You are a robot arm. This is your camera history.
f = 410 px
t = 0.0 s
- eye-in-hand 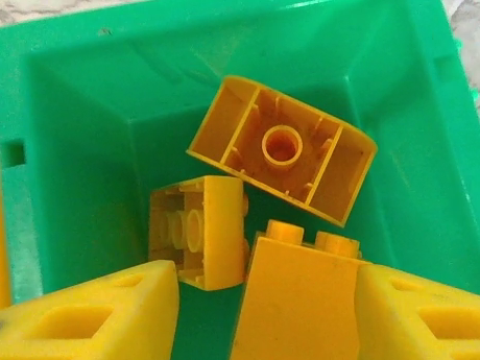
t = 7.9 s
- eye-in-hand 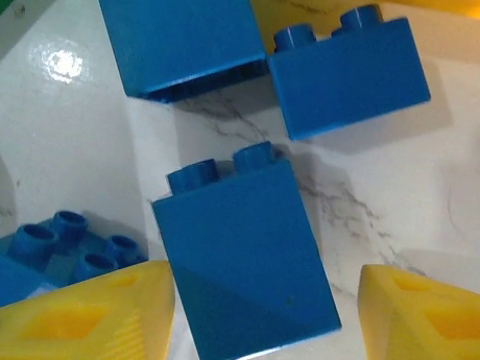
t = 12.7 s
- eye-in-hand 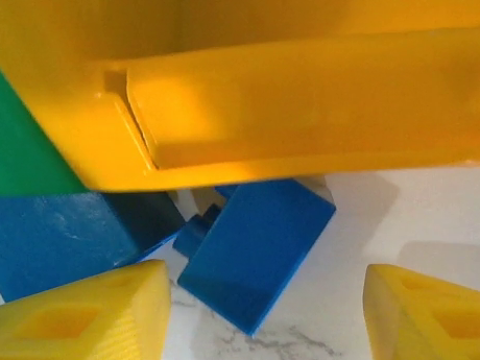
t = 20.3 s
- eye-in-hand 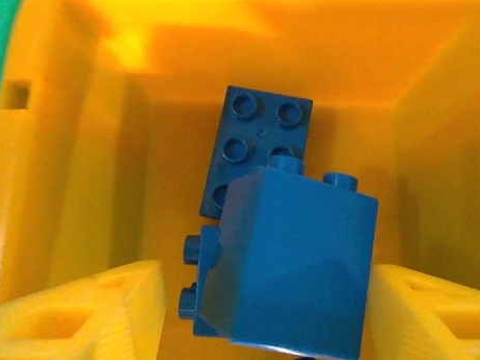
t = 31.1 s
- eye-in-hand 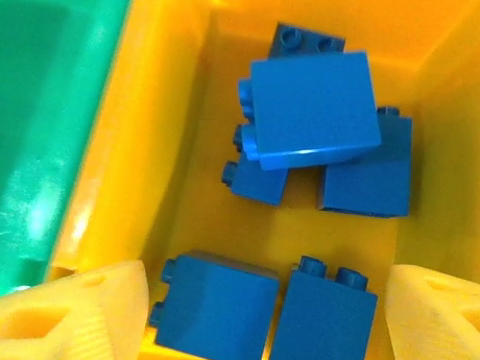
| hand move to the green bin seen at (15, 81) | left: 126 millimetres / up: 7 millimetres / forward: 122 millimetres |
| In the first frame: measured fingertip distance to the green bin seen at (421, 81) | 66 millimetres |
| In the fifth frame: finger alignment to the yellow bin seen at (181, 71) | left: 33 millimetres / up: 26 millimetres |
